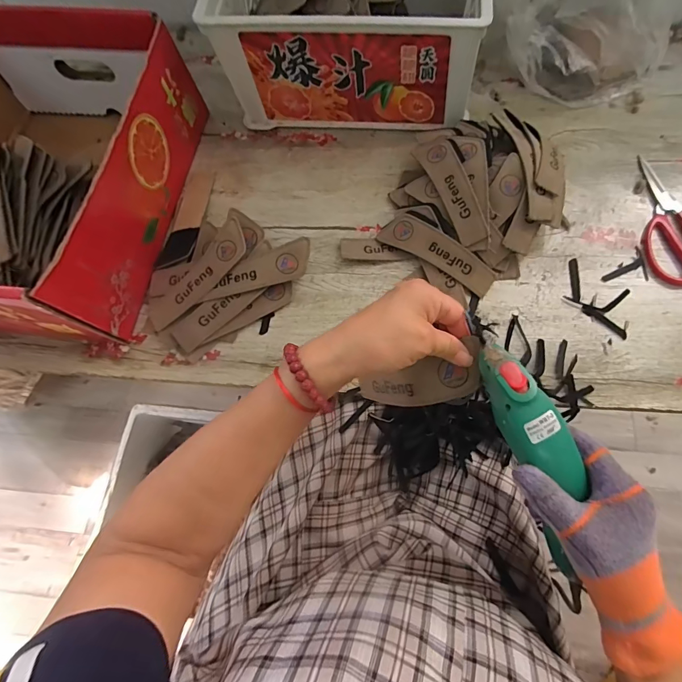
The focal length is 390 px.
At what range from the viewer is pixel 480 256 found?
45.6 cm

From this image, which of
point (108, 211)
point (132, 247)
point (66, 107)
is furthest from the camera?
point (66, 107)

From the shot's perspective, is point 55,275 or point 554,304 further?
point 554,304

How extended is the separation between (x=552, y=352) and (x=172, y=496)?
1.290 ft

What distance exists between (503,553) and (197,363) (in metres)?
0.404

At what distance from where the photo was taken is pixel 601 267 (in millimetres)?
449

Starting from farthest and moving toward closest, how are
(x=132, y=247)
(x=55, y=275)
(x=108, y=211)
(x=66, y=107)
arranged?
(x=66, y=107)
(x=132, y=247)
(x=108, y=211)
(x=55, y=275)

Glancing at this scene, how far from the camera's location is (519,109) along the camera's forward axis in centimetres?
54.2

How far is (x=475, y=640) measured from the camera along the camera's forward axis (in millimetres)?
244

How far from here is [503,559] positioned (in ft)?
1.340

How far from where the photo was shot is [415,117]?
1.762 ft

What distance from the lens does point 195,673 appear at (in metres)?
0.239

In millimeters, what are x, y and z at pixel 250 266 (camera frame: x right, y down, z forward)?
(-103, -91, 478)

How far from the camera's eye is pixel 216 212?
55.2cm

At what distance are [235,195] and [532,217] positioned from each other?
1.317ft

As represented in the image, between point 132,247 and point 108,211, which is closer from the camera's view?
point 108,211

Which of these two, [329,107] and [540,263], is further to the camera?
[329,107]

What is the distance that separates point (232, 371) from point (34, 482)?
97.5 centimetres

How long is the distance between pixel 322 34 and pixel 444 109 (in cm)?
18.5

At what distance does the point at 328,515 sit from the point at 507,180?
431 millimetres

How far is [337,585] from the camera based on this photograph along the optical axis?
0.926 ft

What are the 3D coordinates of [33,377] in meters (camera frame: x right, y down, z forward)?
(-0.751, 0.084, 1.079)

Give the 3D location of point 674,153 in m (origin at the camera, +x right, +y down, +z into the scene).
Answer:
(0.466, -0.262, 0.480)
